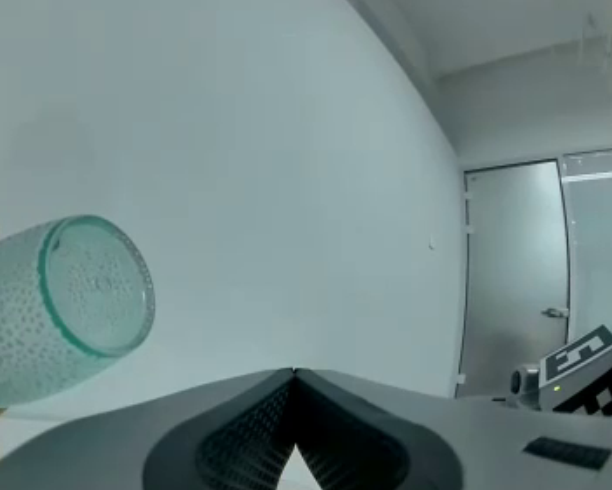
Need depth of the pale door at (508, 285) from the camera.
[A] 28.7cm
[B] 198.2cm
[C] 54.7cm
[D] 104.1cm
[B]
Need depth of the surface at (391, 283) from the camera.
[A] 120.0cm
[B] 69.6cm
[A]
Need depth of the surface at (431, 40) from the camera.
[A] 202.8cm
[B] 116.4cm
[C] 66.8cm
[A]
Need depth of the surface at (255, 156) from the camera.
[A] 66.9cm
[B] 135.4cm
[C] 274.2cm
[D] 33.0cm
[A]
